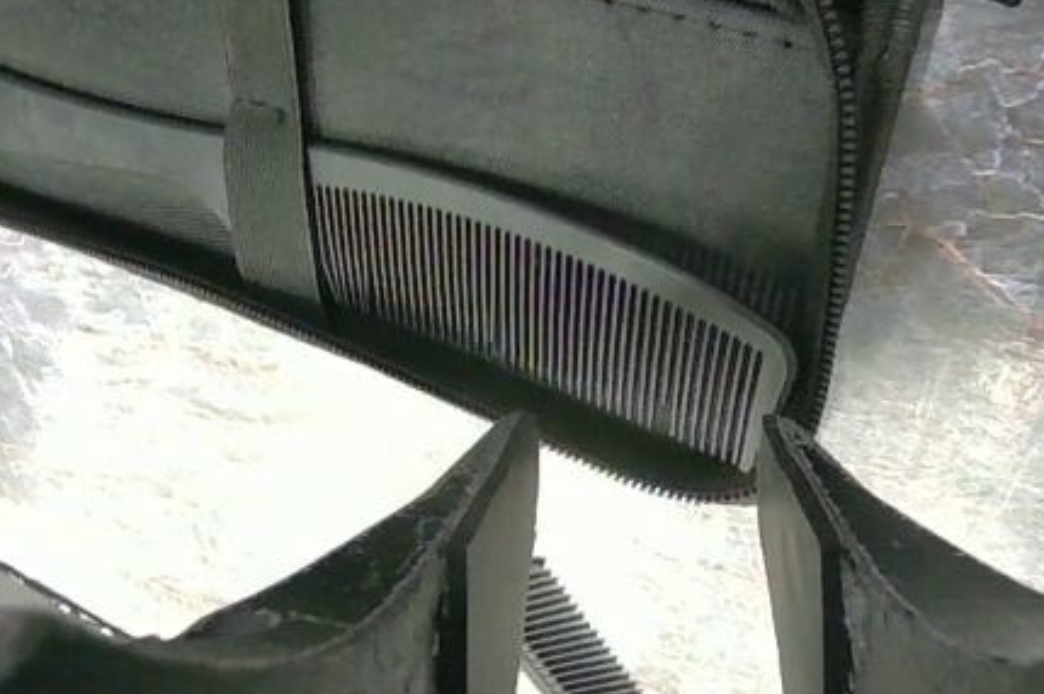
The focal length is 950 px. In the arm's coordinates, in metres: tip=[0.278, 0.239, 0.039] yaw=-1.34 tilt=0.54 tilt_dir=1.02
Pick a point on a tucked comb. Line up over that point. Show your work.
Tucked comb: pixel (545, 292)
Going straight down, the gripper lands at: (684, 388)
Error right in the image ≈ -0.026 m
Error up in the image ≈ 0.012 m
Image right, in the arm's axes = (cos(yaw), sin(yaw)) = (cos(-1.34), sin(-1.34)) = (0.229, -0.973)
Image up, in the arm's axes = (-sin(yaw), cos(yaw)) = (0.973, 0.229)
Move = error right × image right + error up × image up = -0.026 × (0.229, -0.973) + 0.012 × (0.973, 0.229) = (0.006, 0.028) m
Target = tip + move = (0.278, 0.239) + (0.006, 0.028) = (0.284, 0.267) m
Length of the move = √(0.006² + 0.028²) = 0.029 m
Already lined up (within 0.02 m)? 0.029 ≥ 0.02, so no
